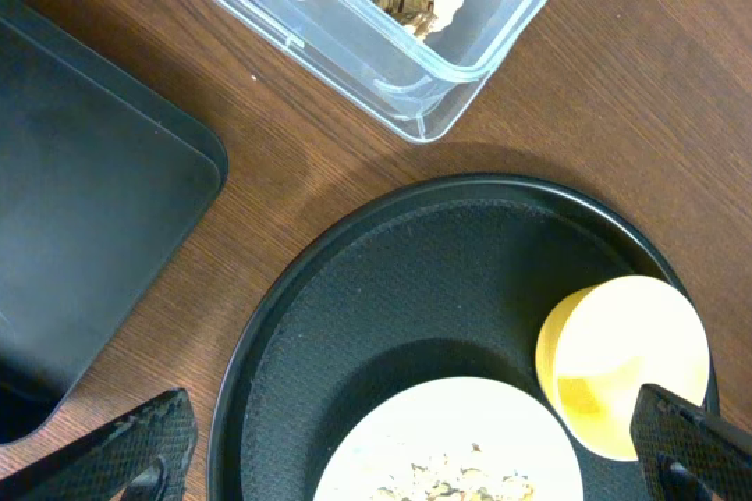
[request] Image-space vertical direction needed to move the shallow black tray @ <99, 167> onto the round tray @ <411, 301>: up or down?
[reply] Down.
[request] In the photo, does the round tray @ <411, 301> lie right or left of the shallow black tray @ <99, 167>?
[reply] Right.
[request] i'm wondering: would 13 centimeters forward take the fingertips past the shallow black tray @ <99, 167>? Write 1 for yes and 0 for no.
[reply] 0
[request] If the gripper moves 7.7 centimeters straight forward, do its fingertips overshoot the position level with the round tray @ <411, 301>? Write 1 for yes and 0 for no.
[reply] 0
